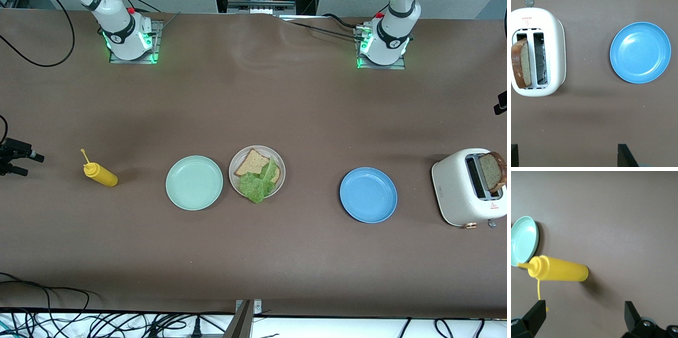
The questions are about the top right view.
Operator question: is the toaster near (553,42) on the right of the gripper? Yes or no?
No.

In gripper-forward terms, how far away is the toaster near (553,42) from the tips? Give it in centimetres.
About 26.6 cm along the axis.

